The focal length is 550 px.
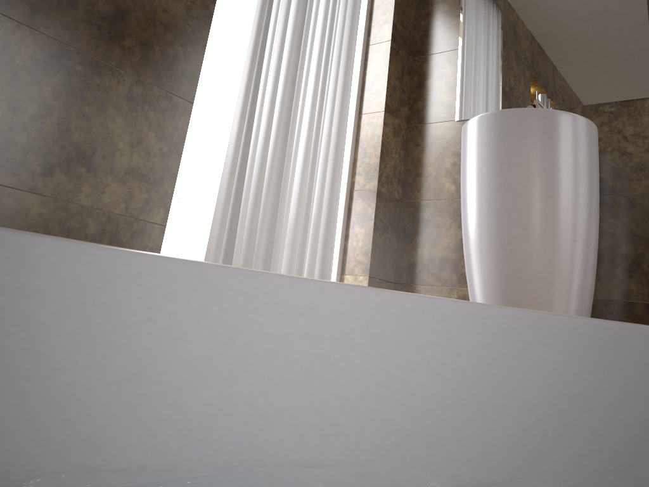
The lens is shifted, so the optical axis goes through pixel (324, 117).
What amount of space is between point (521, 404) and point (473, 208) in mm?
1426

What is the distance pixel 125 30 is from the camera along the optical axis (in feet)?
4.75

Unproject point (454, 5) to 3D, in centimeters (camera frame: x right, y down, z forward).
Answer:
(63, -54, 266)

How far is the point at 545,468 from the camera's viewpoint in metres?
0.39

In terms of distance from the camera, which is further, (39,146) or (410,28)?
(410,28)

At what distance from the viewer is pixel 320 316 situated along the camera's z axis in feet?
1.45

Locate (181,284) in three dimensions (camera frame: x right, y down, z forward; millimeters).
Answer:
(-108, 126, 415)

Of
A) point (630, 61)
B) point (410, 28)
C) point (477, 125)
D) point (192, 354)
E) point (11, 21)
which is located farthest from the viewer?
point (410, 28)

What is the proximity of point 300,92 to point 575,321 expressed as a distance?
147 cm

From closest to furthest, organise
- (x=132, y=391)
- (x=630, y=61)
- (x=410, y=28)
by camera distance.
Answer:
(x=132, y=391) → (x=630, y=61) → (x=410, y=28)

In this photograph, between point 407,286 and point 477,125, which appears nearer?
point 477,125

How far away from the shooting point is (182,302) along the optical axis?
1.32 feet

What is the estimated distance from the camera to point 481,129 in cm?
186

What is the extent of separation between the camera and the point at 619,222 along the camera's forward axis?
6.23 ft

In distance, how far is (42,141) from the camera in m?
1.24

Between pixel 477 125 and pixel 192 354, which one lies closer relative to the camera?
pixel 192 354

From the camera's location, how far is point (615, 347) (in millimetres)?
478

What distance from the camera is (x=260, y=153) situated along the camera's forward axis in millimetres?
1712

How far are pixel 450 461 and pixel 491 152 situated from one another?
1.50 m

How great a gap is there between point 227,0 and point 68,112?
2011mm

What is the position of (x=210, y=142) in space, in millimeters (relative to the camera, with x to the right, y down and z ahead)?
(-592, 133, 2852)

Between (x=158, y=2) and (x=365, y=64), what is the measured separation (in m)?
1.25

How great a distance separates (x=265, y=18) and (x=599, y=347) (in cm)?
150
